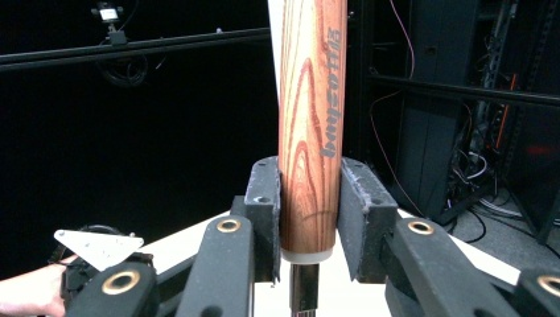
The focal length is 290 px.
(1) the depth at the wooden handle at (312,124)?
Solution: Approximately 0.089 m
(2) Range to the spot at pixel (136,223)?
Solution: Approximately 1.138 m
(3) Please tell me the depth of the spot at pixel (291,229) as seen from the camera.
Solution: Approximately 0.096 m
